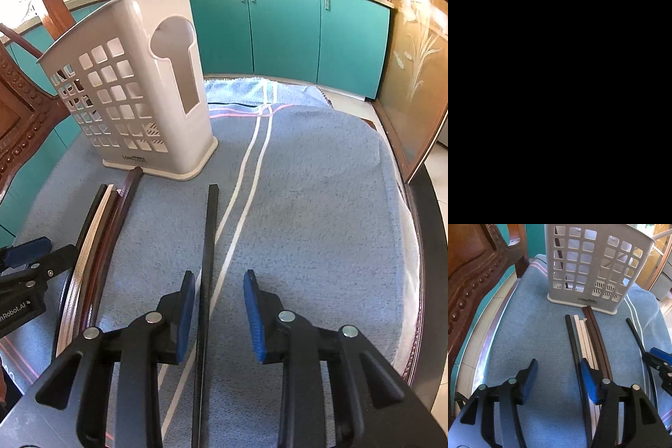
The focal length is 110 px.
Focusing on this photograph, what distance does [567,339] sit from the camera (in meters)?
0.133

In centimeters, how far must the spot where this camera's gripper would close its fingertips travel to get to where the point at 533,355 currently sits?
3.3

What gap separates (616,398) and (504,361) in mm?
117

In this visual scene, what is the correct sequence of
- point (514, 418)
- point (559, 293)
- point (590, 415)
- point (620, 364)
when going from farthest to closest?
point (559, 293), point (620, 364), point (590, 415), point (514, 418)

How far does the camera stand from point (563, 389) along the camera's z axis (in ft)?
0.334

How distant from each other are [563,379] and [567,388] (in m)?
0.010

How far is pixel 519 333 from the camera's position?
12.8cm

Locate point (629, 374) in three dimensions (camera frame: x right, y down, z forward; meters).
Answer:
(0.094, 0.052, 0.114)

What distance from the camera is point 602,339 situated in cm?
13.4

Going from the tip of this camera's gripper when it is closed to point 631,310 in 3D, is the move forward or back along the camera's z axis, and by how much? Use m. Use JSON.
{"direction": "forward", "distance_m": 0.042}

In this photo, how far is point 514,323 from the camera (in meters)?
0.133

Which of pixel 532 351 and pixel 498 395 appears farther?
pixel 532 351

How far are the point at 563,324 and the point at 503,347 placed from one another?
8.4cm

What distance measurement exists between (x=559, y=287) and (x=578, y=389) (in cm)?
13.7

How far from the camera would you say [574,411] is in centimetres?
9.0

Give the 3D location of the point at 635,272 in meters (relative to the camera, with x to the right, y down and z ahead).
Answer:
(0.095, -0.079, 0.089)

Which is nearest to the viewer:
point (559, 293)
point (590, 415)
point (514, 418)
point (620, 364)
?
point (514, 418)

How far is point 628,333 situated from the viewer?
0.148m

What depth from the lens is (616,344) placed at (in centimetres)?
13.5

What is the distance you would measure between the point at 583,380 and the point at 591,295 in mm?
115

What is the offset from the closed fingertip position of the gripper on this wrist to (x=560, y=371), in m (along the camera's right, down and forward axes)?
(0.004, 0.006, -0.019)

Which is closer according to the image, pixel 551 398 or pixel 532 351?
pixel 551 398

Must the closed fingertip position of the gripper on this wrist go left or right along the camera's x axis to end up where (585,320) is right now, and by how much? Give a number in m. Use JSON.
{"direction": "right", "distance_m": 0.041}

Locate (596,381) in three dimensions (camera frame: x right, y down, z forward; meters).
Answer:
(0.029, 0.036, 0.075)

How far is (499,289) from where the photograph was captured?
1.032 meters

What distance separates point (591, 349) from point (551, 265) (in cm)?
12.1
